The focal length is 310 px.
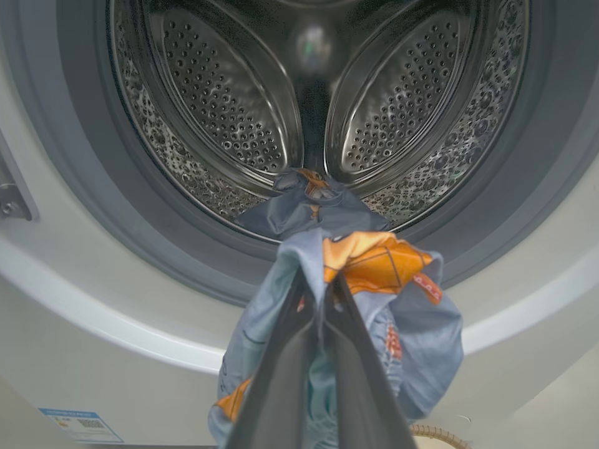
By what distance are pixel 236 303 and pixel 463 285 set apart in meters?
0.195

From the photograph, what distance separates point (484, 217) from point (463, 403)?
0.756 ft

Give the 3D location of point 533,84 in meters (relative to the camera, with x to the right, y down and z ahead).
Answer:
(0.162, -0.097, 0.196)

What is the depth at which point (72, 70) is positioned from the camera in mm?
150

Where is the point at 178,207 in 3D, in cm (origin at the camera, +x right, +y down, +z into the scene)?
(-9.7, -1.4, 24.9)

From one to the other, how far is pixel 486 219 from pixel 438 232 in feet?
0.149

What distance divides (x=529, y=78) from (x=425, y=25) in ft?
0.885

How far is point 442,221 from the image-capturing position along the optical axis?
10.50 inches

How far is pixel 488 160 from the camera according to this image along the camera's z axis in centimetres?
24.1

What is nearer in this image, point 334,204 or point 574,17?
point 574,17

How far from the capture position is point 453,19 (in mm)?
382

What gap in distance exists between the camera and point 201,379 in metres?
0.295

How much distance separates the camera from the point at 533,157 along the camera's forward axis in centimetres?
19.7

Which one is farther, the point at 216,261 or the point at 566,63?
the point at 216,261

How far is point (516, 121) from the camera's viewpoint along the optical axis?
8.45 inches

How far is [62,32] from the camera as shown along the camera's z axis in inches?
5.42
